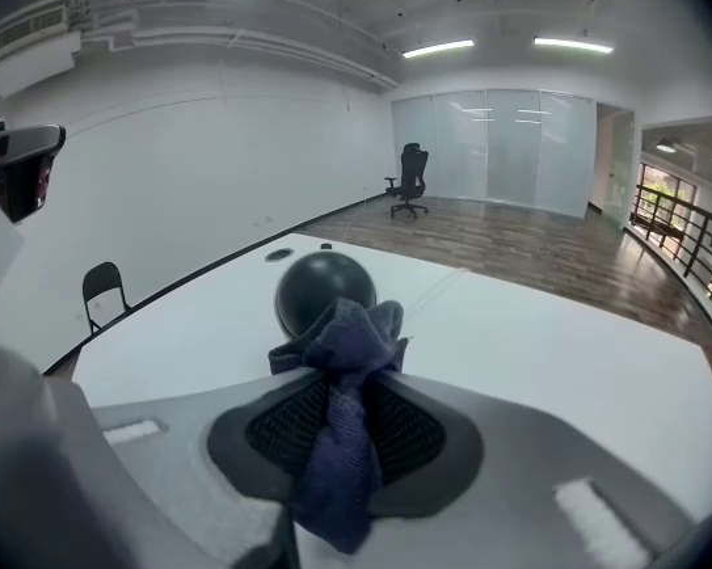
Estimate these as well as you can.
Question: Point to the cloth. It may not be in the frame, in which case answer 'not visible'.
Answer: x=340, y=396

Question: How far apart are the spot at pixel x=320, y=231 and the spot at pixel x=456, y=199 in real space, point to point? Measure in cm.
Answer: 299.1 cm.

